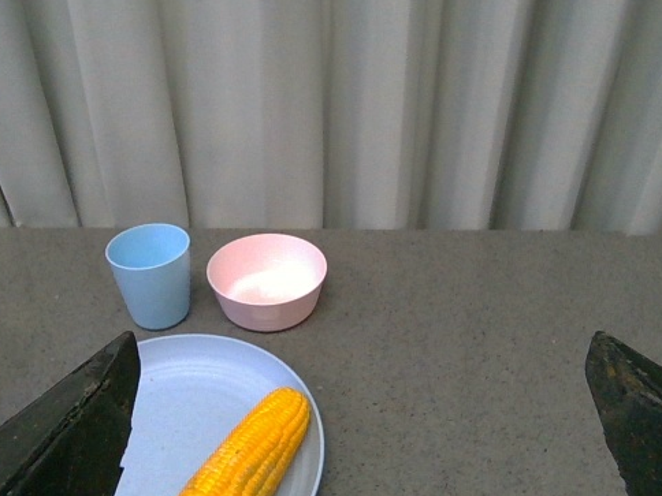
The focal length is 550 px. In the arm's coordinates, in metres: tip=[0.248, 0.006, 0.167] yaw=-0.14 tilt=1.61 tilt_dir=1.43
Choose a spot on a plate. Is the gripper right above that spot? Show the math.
Plate: at (203, 381)
Where the gripper would land: below the image
Offset right in the image ≈ -0.108 m
Offset up in the image ≈ 0.274 m
Image right, in the arm's axes = (cos(yaw), sin(yaw)) = (cos(-0.14), sin(-0.14)) = (0.990, -0.140)
Image up, in the arm's axes = (-sin(yaw), cos(yaw)) = (0.140, 0.990)
Move = offset right × image right + offset up × image up = -0.108 × (0.990, -0.140) + 0.274 × (0.140, 0.990) = (-0.069, 0.286) m
New position = tip + move = (0.248, 0.006) + (-0.069, 0.286) = (0.179, 0.292) m
Distance to move = √((-0.069)² + 0.286²) = 0.294 m
Lined up (within 0.02 m)? 0.294 ≥ 0.02, so no
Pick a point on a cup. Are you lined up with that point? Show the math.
Cup: at (148, 271)
Where the gripper would land: below the image
Offset right in the image ≈ -0.161 m
Offset up in the image ≈ 0.337 m
Image right, in the arm's axes = (cos(yaw), sin(yaw)) = (cos(-0.14), sin(-0.14)) = (0.990, -0.140)
Image up, in the arm's axes = (-sin(yaw), cos(yaw)) = (0.140, 0.990)
Move = offset right × image right + offset up × image up = -0.161 × (0.990, -0.140) + 0.337 × (0.140, 0.990) = (-0.112, 0.356) m
New position = tip + move = (0.248, 0.006) + (-0.112, 0.356) = (0.136, 0.362) m
Distance to move = √((-0.112)² + 0.356²) = 0.373 m
Lined up (within 0.02 m)? 0.373 ≥ 0.02, so no
